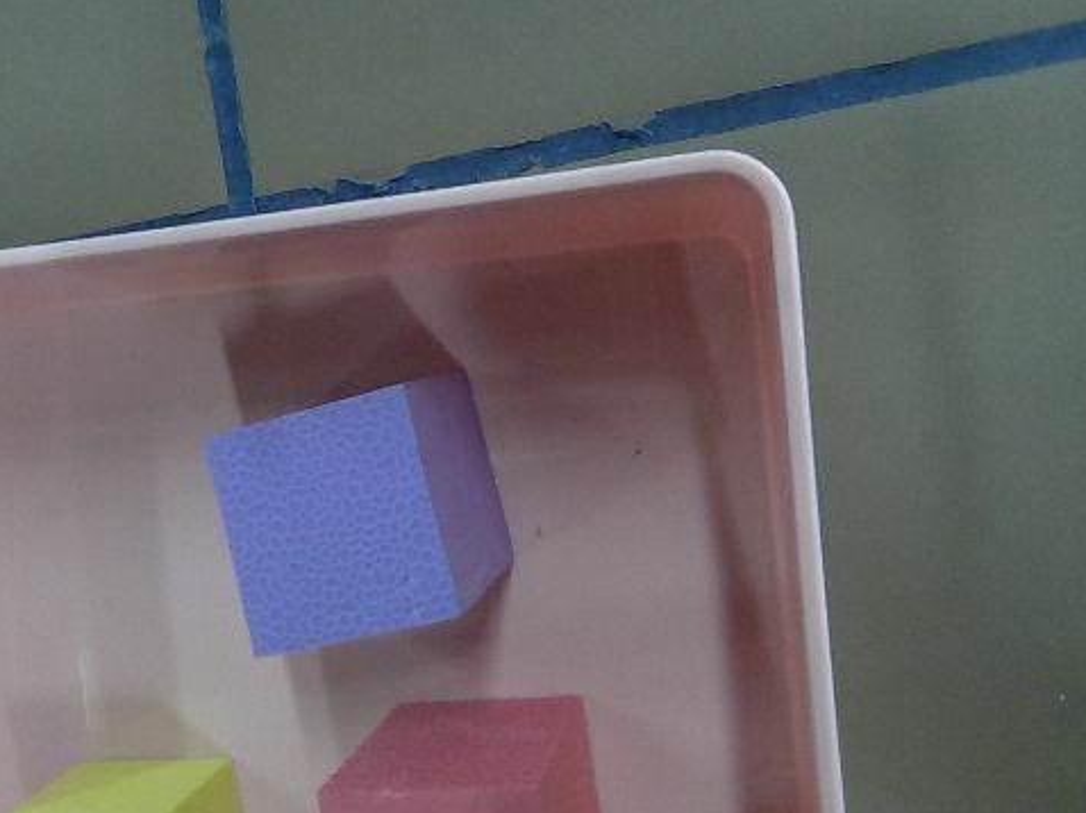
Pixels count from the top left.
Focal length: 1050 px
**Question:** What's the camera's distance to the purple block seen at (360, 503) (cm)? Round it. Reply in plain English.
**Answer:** The z-distance from the camera to the purple block seen at (360, 503) is 28 cm.

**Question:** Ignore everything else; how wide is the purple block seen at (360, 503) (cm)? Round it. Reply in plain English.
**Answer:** To grasp the purple block seen at (360, 503), the gripper must open about 8 cm.

